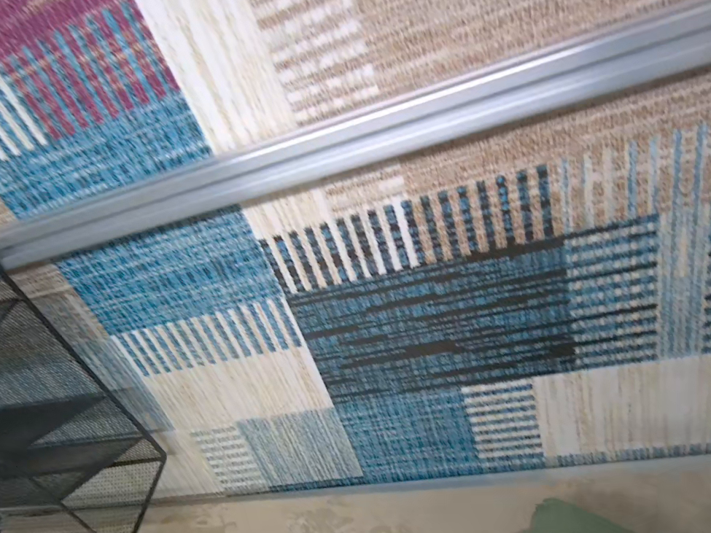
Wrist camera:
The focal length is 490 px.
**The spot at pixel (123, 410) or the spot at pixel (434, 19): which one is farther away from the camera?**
the spot at pixel (123, 410)

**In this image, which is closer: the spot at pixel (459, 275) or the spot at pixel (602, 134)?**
the spot at pixel (602, 134)

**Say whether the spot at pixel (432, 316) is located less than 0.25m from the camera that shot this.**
no

